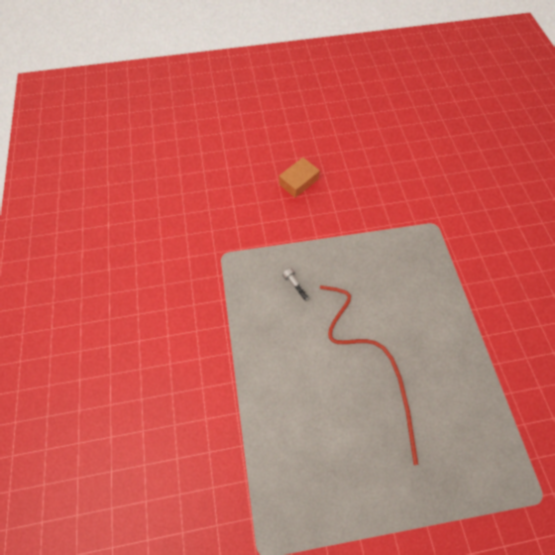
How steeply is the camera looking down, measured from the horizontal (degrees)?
Roughly 65°.
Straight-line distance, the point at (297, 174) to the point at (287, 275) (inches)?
Roughly 6.0 inches.
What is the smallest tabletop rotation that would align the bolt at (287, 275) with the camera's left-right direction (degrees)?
Roughly 57°.
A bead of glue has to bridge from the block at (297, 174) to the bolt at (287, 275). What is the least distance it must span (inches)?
Roughly 4.5 inches.
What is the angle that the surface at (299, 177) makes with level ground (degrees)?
Roughly 1°.
